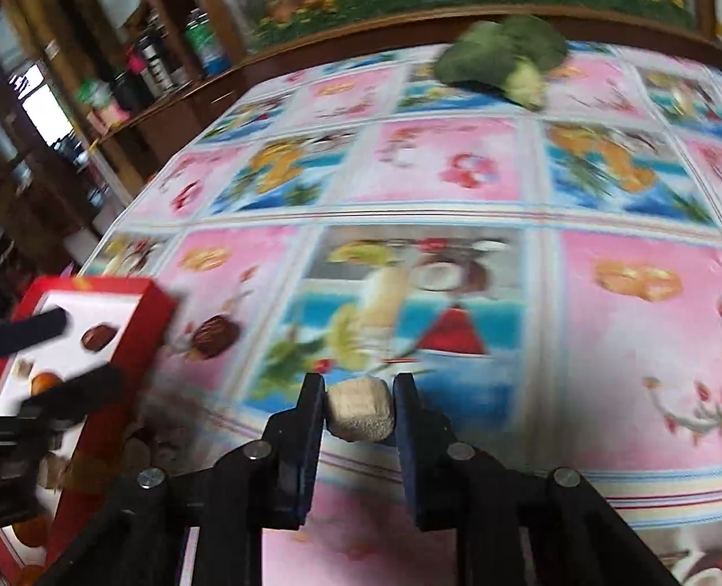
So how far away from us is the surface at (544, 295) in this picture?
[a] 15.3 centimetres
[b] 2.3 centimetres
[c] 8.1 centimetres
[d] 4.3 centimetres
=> [a] 15.3 centimetres
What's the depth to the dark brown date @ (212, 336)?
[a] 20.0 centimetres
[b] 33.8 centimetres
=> [a] 20.0 centimetres
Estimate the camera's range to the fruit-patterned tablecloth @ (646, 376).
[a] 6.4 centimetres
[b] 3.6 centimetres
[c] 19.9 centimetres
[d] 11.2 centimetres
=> [d] 11.2 centimetres
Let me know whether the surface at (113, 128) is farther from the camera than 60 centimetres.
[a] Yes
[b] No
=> [a] Yes
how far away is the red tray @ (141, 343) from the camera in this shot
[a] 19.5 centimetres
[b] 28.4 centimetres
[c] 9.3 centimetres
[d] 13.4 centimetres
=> [a] 19.5 centimetres
